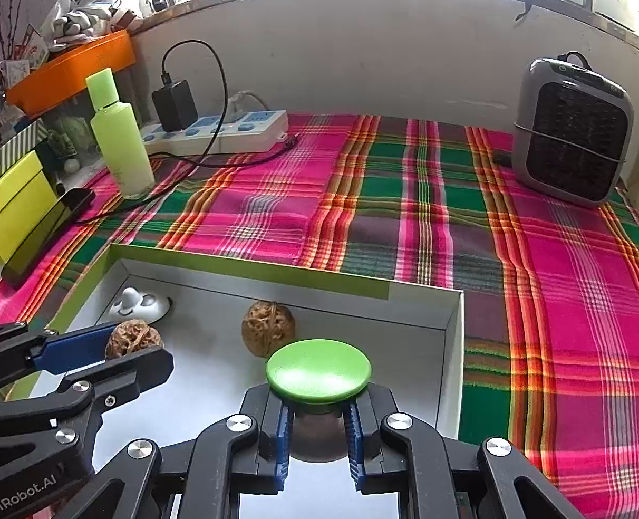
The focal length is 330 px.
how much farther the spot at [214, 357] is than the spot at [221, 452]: 0.11 metres
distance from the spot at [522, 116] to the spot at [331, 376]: 0.28 metres
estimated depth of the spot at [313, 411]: 0.09 metres
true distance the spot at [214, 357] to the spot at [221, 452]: 0.12 metres
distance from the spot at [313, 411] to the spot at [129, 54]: 0.65 metres
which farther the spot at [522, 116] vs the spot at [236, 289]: the spot at [522, 116]
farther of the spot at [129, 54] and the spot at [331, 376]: the spot at [129, 54]
